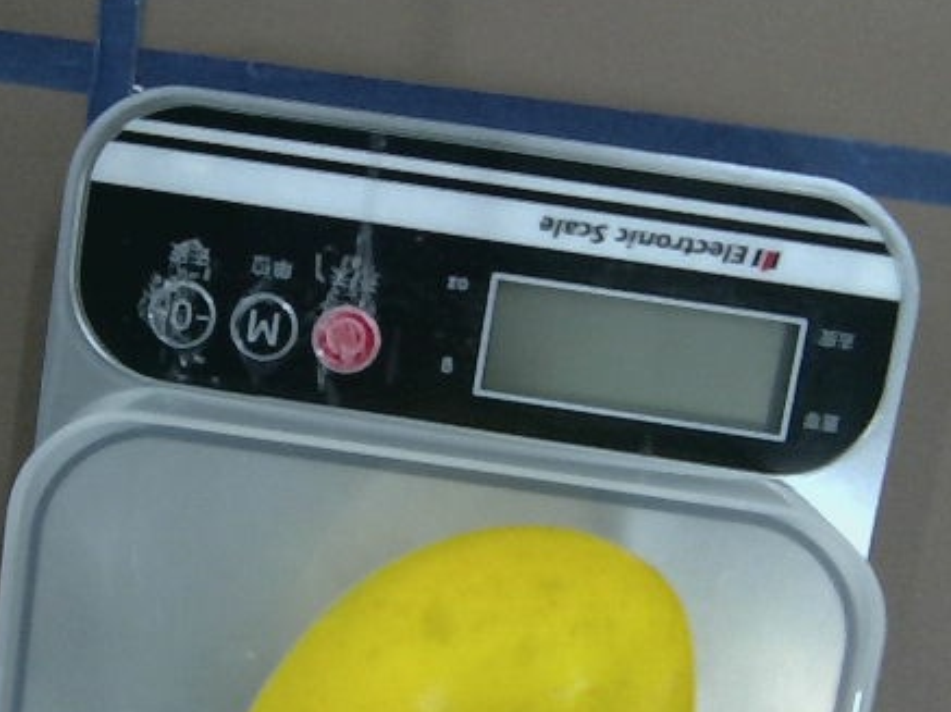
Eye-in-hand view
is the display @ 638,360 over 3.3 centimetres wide No
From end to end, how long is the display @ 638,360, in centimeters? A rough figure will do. 5
